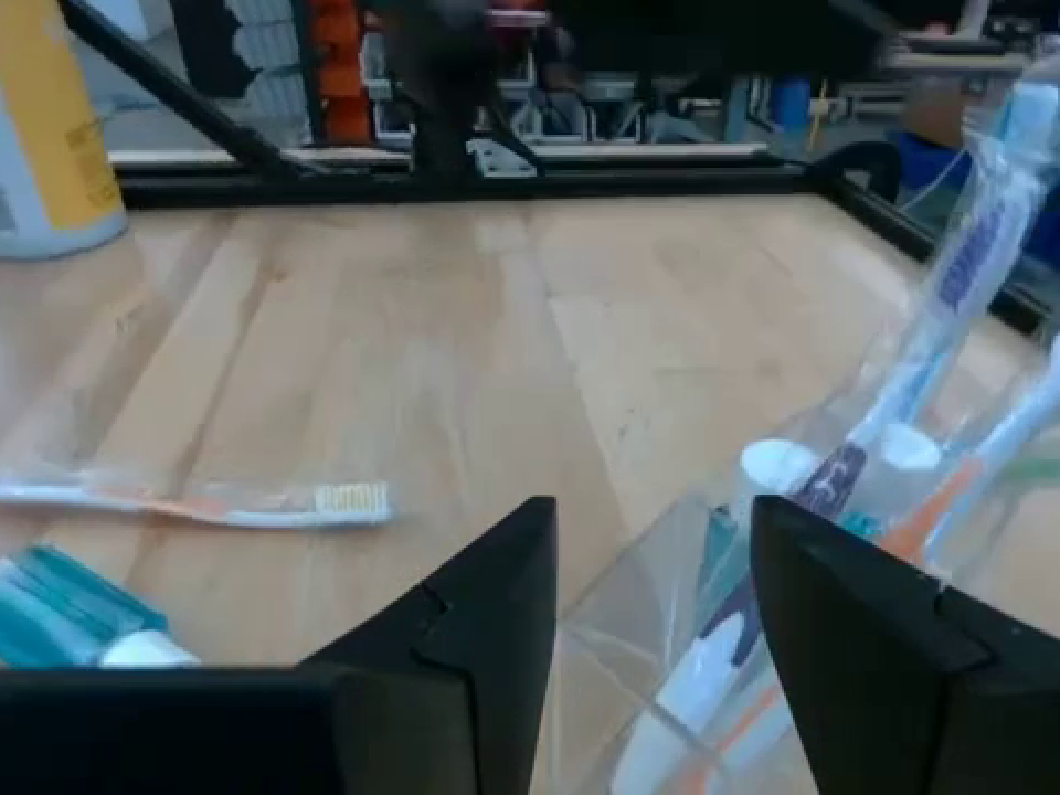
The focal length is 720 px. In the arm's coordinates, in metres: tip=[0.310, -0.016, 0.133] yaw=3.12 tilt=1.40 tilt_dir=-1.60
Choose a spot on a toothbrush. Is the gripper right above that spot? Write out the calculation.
Toothbrush: at (352, 504)
Going straight down, the gripper lands: below the picture
Error right in the picture ~ -0.105 m
Error up in the picture ~ 0.148 m
Picture right, in the arm's axes = (cos(yaw), sin(yaw)) = (cos(3.12), sin(3.12)) = (-1.000, 0.022)
Picture up, in the arm's axes = (-sin(yaw), cos(yaw)) = (-0.022, -1.000)
Move = error right * picture right + error up * picture up = -0.105 * (-1.000, 0.022) + 0.148 * (-0.022, -1.000) = (0.102, -0.150) m
Target = tip + move = (0.310, -0.016) + (0.102, -0.150) = (0.412, -0.166) m
Length of the move = sqrt(0.102**2 + (-0.150)**2) = 0.181 m
Lined up (within 0.02 m)? 0.181 >= 0.02, so no
